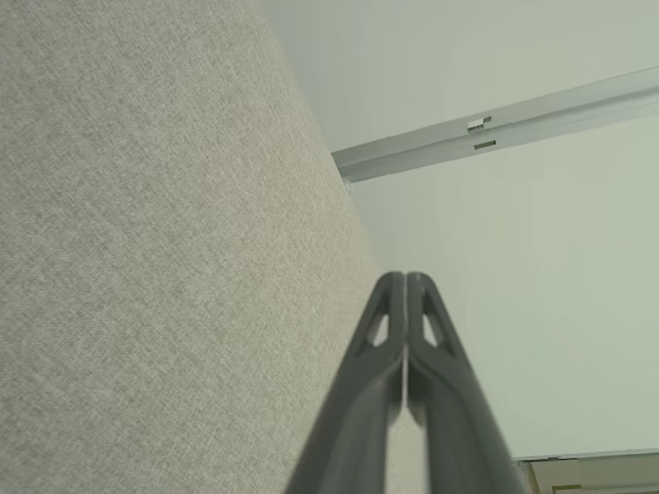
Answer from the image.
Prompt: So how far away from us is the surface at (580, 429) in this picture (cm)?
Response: 107.7 cm

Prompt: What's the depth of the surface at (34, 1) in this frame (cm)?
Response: 17.5 cm

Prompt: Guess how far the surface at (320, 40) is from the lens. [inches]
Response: 26.1 in

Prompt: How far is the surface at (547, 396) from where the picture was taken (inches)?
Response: 40.5 in

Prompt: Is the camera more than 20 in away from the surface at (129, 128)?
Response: no

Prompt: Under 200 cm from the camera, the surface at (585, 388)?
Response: yes

